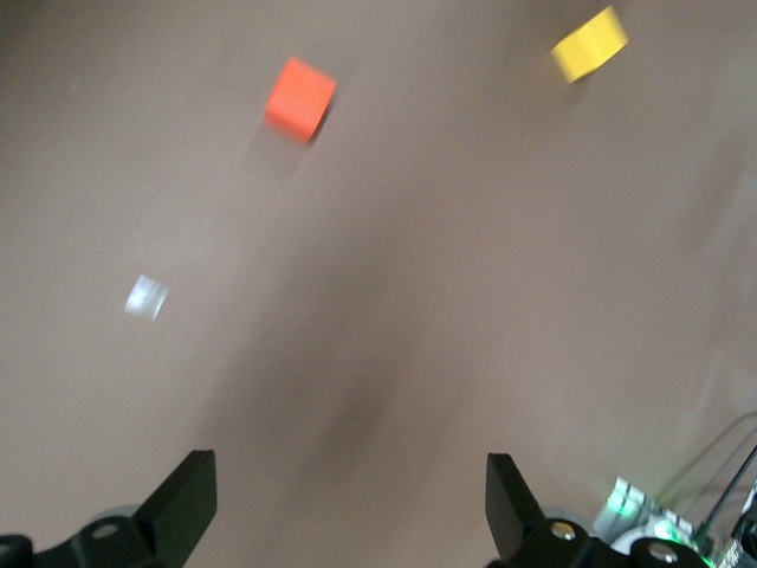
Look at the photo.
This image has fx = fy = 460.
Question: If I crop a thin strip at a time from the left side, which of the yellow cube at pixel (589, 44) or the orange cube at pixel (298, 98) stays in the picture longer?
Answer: the yellow cube

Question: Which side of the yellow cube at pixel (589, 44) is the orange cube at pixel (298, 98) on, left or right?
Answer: left

